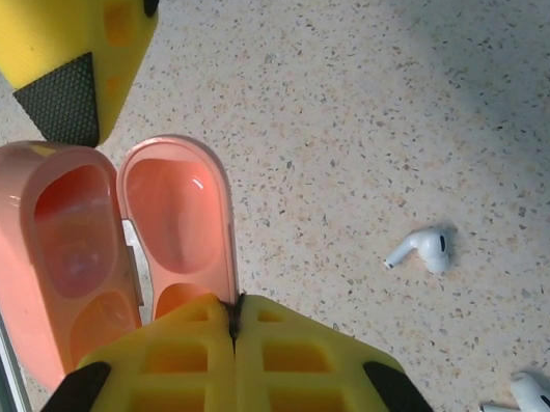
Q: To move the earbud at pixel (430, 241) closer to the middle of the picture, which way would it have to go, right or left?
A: left
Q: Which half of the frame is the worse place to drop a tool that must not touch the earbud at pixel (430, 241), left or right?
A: right
